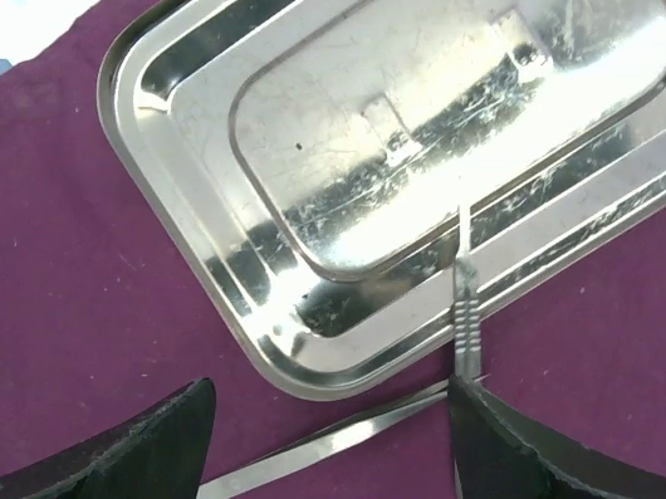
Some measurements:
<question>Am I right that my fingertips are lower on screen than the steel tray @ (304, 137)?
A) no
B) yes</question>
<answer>B</answer>
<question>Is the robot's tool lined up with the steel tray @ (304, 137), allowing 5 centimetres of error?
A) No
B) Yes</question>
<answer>B</answer>
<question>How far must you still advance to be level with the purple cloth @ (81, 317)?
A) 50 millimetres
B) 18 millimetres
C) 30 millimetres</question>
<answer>A</answer>
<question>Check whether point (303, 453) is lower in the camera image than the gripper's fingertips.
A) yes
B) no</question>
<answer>A</answer>
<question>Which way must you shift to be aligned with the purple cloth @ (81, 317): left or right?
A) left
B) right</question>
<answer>A</answer>
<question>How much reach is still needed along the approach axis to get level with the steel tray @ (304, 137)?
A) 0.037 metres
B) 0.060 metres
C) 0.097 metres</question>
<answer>C</answer>
